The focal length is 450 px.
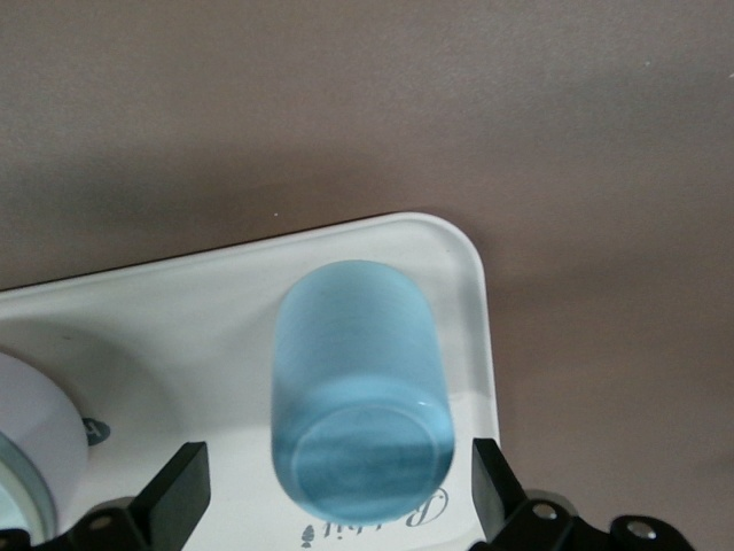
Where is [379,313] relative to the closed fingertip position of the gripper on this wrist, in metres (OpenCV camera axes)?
(0.013, -0.050, 0.003)

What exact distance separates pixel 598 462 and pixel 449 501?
0.293 ft

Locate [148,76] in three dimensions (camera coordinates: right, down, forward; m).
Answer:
(-0.085, -0.078, 0.169)

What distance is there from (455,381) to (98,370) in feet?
0.562

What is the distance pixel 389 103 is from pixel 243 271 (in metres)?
0.094

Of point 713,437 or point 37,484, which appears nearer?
point 37,484

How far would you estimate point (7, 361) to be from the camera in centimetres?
18.6

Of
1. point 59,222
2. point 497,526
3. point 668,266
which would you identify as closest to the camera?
point 497,526

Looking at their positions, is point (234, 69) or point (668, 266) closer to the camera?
point (234, 69)

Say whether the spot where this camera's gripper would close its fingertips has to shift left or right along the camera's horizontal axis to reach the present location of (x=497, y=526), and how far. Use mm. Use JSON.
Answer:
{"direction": "right", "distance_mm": 44}

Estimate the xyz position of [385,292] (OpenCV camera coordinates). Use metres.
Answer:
(0.006, 0.005, 0.185)

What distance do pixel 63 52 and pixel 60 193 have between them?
0.053m

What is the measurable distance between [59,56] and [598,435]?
309mm

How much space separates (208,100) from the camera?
17.4cm

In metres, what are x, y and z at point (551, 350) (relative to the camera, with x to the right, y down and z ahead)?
(0.092, 0.036, 0.226)

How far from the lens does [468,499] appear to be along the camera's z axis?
9.98 inches

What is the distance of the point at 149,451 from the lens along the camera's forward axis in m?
0.222

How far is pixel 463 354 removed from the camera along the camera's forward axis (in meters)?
0.220

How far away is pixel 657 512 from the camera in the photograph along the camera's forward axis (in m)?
0.273

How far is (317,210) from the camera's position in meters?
0.192

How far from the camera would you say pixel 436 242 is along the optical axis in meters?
0.200

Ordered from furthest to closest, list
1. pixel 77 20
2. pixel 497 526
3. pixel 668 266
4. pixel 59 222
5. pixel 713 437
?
pixel 713 437
pixel 668 266
pixel 59 222
pixel 77 20
pixel 497 526

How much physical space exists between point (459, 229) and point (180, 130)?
0.124m

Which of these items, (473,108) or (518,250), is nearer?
(473,108)

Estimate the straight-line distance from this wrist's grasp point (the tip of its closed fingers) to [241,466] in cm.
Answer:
9.4

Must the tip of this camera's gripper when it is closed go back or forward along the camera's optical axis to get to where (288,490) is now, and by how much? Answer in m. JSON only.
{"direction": "back", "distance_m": 0.030}

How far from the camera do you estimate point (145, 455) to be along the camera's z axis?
0.728 feet
